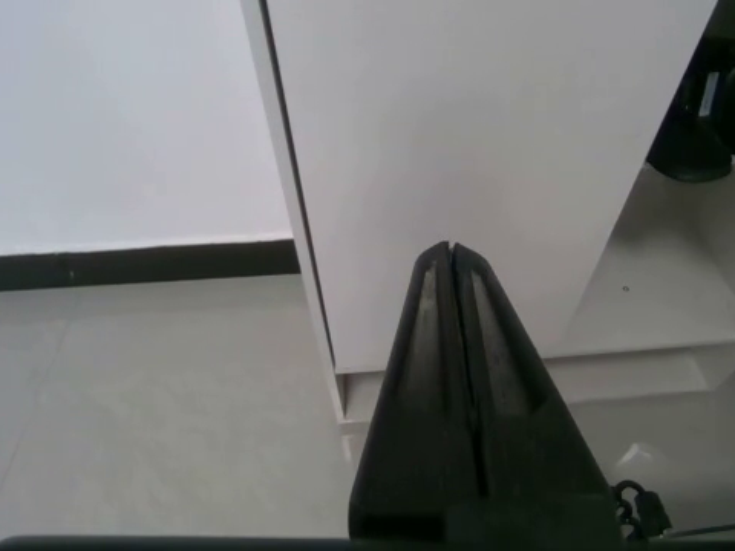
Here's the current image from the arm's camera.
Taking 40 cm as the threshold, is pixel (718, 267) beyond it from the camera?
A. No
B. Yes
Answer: B. Yes
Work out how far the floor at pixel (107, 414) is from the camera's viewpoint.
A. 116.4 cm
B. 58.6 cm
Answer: B. 58.6 cm
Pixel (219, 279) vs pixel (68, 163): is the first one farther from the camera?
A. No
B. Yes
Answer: B. Yes
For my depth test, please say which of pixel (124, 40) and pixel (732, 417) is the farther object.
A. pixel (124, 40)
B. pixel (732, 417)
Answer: B. pixel (732, 417)
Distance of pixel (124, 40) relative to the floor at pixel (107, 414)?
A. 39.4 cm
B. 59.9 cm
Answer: A. 39.4 cm
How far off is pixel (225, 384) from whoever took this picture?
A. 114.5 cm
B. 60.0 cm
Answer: B. 60.0 cm
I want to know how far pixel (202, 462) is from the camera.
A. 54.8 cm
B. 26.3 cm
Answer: A. 54.8 cm
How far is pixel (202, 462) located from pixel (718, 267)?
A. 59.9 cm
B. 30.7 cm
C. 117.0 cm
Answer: A. 59.9 cm
